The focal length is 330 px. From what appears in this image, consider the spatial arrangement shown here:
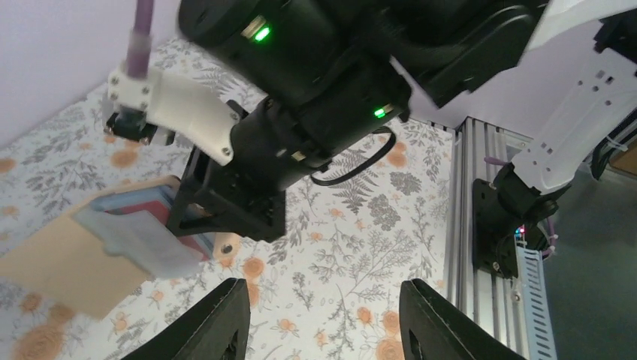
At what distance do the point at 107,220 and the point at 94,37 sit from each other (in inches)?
19.50

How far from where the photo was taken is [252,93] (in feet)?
2.277

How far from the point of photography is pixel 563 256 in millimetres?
558

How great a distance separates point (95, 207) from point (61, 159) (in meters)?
0.340

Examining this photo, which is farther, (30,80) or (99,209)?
(30,80)

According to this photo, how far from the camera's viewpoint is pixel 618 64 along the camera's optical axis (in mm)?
304

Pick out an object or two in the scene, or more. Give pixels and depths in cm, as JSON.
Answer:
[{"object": "holder", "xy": [83, 251], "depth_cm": 26.9}]

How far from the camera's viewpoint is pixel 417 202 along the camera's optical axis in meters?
0.583

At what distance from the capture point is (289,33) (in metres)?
0.131

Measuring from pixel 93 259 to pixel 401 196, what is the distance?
46.3cm

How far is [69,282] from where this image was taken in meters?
0.271

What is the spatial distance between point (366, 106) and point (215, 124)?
0.321 ft

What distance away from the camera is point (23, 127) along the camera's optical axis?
1.718 ft

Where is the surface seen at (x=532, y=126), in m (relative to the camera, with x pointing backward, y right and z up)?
(-0.757, 0.499, 0.124)

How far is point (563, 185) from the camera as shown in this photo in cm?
42.6

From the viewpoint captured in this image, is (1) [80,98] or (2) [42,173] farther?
(1) [80,98]

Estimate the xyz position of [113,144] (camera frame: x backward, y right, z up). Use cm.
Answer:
(-54.1, -34.6, 5.8)

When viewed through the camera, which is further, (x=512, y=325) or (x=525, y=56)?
(x=525, y=56)
